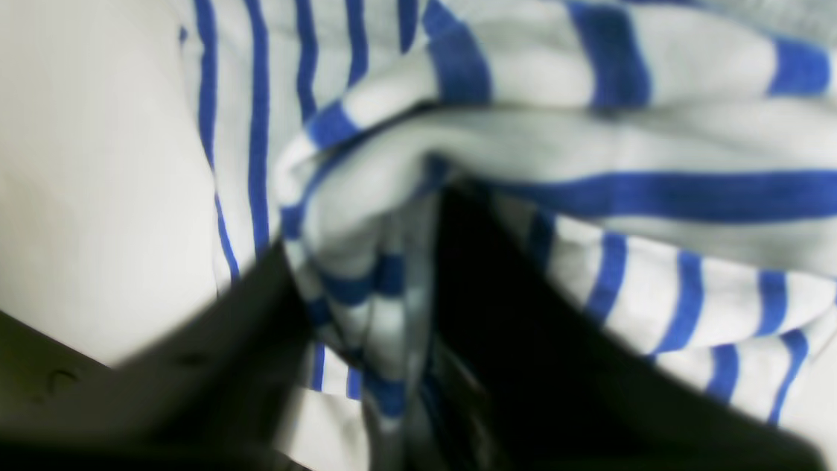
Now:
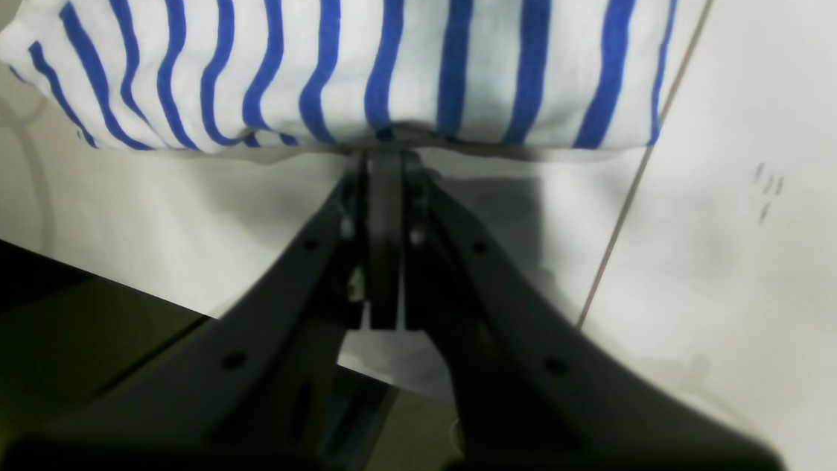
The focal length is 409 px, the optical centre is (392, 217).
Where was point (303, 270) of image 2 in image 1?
on the gripper
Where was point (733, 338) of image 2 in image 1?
out of view
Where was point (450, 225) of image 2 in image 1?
on the gripper
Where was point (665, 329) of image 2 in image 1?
out of view
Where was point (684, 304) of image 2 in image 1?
out of view
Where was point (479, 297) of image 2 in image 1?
on the gripper
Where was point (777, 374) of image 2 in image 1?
out of view
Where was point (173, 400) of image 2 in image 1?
on the gripper
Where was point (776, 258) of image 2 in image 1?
out of view
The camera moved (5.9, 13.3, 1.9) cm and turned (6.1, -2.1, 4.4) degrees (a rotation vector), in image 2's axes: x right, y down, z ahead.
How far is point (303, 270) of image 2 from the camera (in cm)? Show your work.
Match in image 1: it moves with the camera, so can't triangulate
Depth by eye ~ 7.6 cm
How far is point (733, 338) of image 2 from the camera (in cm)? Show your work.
Match in image 1: out of view, so can't triangulate
Depth by eye ~ 13.2 cm
